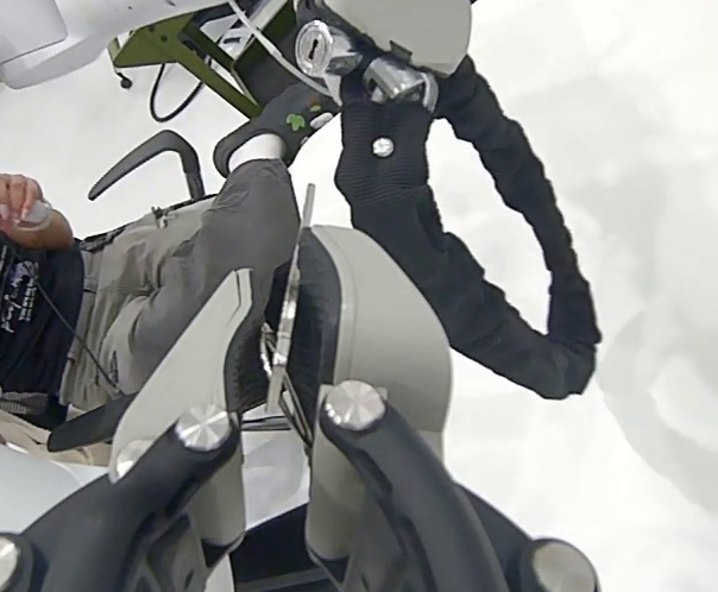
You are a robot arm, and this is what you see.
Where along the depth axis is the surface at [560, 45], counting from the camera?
The image puts the surface at [560, 45] at a depth of 55 cm.
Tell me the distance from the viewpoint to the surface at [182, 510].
The z-distance from the camera to the surface at [182, 510] is 8 cm.
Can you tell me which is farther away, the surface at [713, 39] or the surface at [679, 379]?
Checking the surface at [713, 39] against the surface at [679, 379], the farther from the camera turns out to be the surface at [713, 39].
